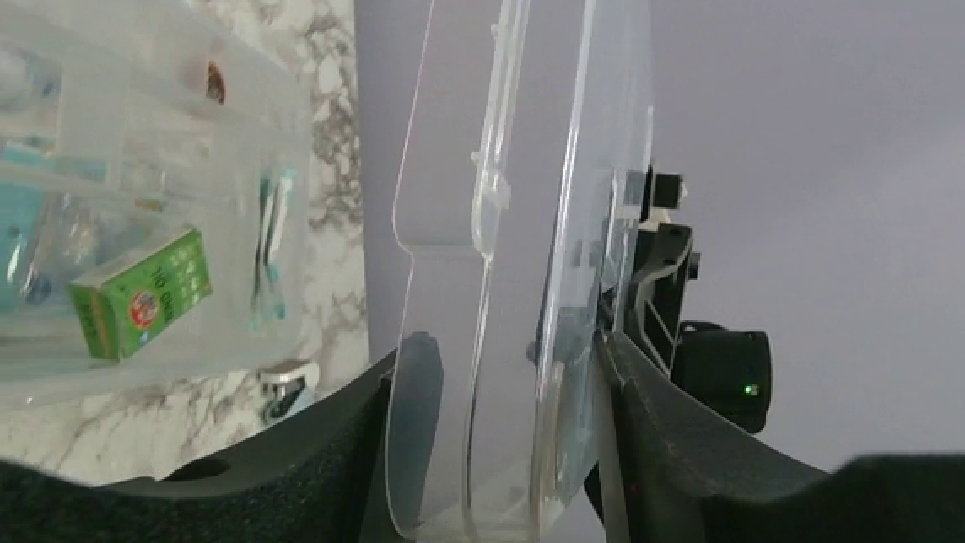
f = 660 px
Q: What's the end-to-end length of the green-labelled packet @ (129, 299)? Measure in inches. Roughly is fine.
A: 2 in, roughly.
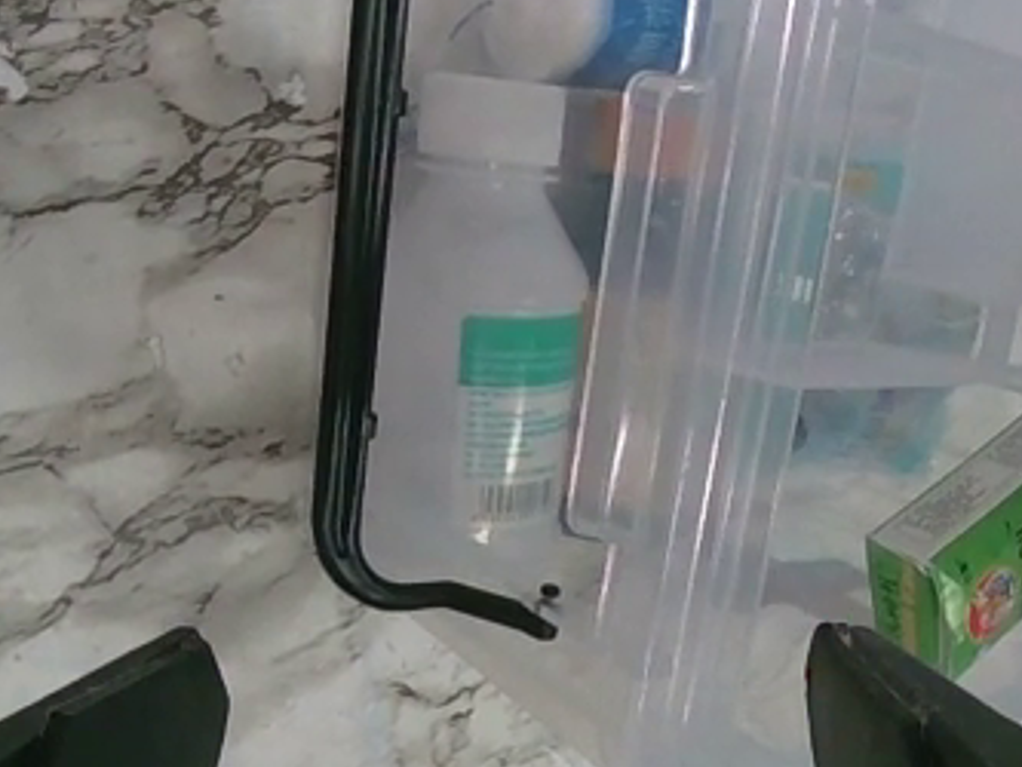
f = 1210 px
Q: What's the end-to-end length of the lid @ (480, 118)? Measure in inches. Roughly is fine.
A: 1 in, roughly.
